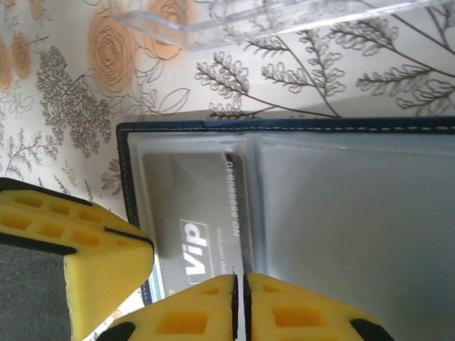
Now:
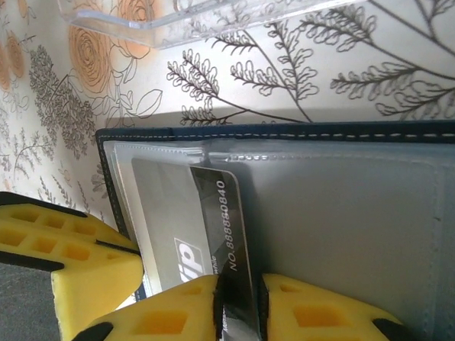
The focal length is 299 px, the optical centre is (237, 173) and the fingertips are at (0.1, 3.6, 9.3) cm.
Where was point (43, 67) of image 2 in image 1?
[54, 67]
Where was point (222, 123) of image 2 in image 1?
[251, 118]
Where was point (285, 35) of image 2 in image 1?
[315, 41]
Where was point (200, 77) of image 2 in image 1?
[230, 77]
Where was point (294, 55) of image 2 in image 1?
[323, 58]
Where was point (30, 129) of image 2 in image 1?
[31, 129]
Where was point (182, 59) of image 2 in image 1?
[212, 60]
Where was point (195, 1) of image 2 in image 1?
[230, 10]
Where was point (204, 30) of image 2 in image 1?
[238, 35]
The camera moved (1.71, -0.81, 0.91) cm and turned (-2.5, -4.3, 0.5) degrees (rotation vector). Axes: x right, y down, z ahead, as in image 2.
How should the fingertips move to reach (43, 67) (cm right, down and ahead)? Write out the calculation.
Same point in image 1: (54, 67)
Lens distortion: small
Without the rotation = (54, 67) rotated by (2.5, 4.3, -0.5) degrees = (80, 58)
Parallax in x = 80 - 43 = 37 px
Pixels from centre = 80 - 237 = -157 px
Depth = (focal length * move right - pixels from centre * move ahead) / parallax = (299 * 1.71 - (-157) * 0.91) / 37 = (511.29 - (-142.87)) / 37 = 654.16 / 37 = 17.7 cm
Right of the camera ≈ -11.7 cm
Down from the camera ≈ -6.4 cm
From the fingertips = (right, down, depth) - fingertips = (-11.7, -6.4, 17.7) - (0.1, 3.6, 9.3) = (-11.8, -10.0, 8.4) cm
If I closed now, would that point be between the fingertips? no
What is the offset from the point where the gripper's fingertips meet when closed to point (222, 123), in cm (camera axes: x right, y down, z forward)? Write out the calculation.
Same point in image 1: (251, 118)
Lens distortion: small
Without the rotation = (251, 118) rotated by (2.5, 4.3, -0.5) degrees = (273, 104)
Parallax in x = 273 - 222 = 51 px
Pixels from centre = 273 - 237 = 36 px
Depth = (focal length * move right - pixels from centre * move ahead) / parallax = (299 * 1.71 - 36 * 0.91) / 51 = (511.29 - 32.76) / 51 = 478.53 / 51 = 9.4 cm
Right of the camera = (x - centre x) * depth / focal length = (222 - 237) * 9.4 / 299 = -0.5 cm
Down from the camera = (y - centre y) * depth / focal length = (123 - 173) * 9.4 / 299 = -1.6 cm
From the fingertips = (right, down, depth) - fingertips = (-0.5, -1.6, 9.4) - (0.1, 3.6, 9.3) = (-0.6, -5.2, 0.1) cm
If I closed now, would that point be between the fingertips? no
